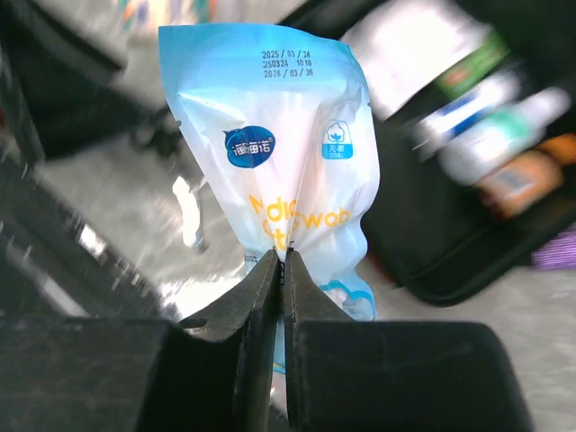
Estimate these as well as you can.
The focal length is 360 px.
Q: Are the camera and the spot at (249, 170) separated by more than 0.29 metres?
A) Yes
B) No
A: B) No
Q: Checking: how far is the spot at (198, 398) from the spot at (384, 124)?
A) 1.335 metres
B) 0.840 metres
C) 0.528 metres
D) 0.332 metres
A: D) 0.332 metres
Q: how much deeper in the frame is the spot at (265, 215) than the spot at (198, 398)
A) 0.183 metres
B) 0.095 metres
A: B) 0.095 metres
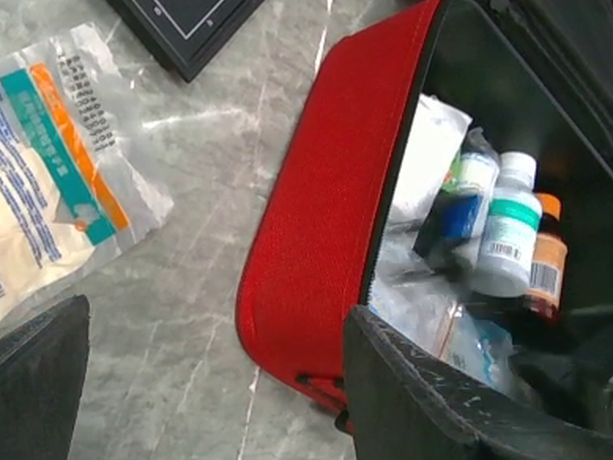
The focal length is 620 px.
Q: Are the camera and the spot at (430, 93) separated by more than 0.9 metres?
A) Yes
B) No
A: B) No
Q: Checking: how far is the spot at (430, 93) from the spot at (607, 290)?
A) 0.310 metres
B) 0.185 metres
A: B) 0.185 metres
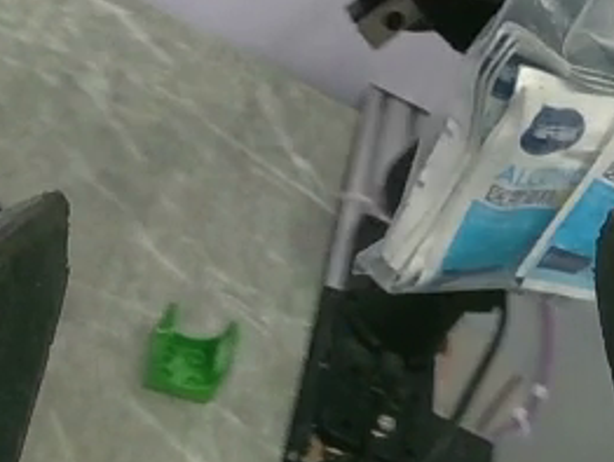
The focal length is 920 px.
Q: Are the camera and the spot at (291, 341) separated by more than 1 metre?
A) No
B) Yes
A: A) No
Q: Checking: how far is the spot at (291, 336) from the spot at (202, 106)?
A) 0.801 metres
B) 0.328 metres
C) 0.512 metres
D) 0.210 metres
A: D) 0.210 metres
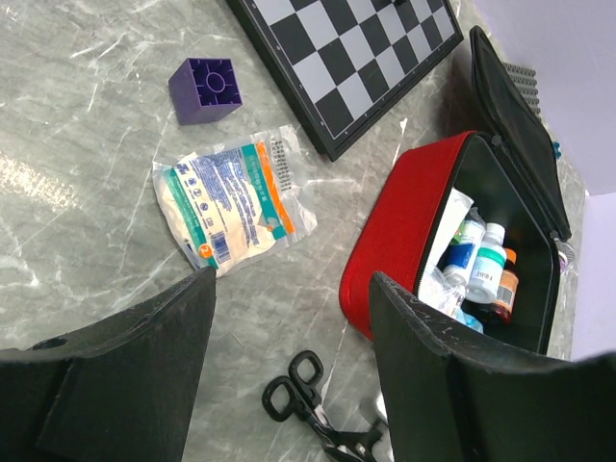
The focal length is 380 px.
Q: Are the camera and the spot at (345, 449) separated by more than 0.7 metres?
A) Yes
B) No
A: B) No
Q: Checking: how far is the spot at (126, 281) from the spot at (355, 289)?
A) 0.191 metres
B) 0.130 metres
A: A) 0.191 metres
